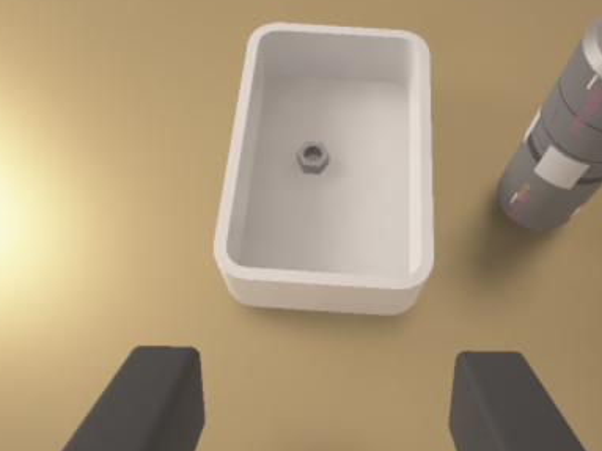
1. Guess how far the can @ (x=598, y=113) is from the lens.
23.9 centimetres.
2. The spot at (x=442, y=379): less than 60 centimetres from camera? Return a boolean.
True
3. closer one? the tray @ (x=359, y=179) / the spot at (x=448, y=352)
The spot at (x=448, y=352).
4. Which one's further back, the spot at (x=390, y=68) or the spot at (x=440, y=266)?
The spot at (x=390, y=68).
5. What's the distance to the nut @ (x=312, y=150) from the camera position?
36.1 centimetres.
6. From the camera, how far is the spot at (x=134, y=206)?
35.4 centimetres.
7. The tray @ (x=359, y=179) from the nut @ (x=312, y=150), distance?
3.8 centimetres.
